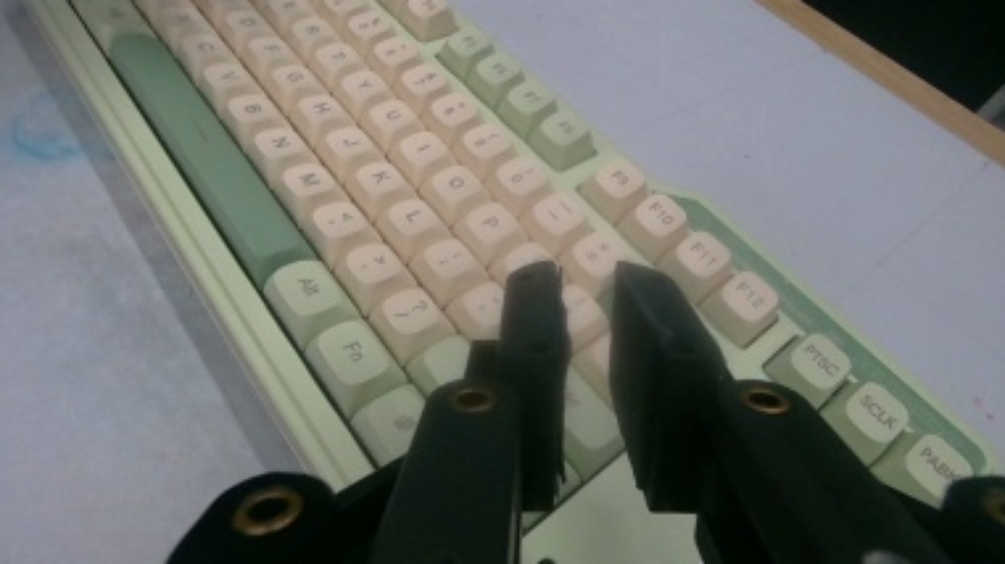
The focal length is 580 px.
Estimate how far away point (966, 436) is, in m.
0.17
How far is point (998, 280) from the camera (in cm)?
26.7
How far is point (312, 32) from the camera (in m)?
0.22
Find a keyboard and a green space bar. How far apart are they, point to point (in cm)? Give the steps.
Keyboard: at (365, 167), depth ≈ 18.1 cm
Green space bar: at (262, 235), depth ≈ 16.0 cm
Gap in the image plane ≈ 3.3 cm
Depth gap = 18.1 - 16.0 = 2.1 cm
Total distance = sqrt(gap in the image plane^2 + depth gap^2) = sqrt(3.3^2 + 2.1^2) = 3.9 cm
